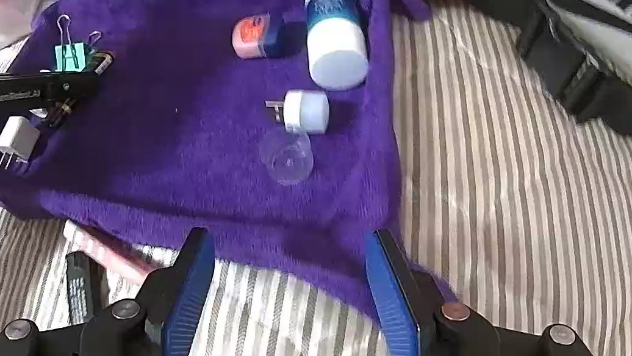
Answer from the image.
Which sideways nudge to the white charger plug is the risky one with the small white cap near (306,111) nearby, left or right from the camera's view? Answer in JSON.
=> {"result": "right"}
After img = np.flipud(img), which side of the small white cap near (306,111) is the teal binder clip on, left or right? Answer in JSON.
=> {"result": "left"}
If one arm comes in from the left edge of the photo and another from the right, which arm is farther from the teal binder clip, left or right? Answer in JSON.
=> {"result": "right"}
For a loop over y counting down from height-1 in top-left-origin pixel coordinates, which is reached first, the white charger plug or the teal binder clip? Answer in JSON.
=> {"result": "the white charger plug"}
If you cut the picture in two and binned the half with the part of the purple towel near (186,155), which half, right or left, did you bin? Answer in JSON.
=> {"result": "left"}
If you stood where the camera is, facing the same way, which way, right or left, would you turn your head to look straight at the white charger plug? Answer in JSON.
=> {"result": "left"}
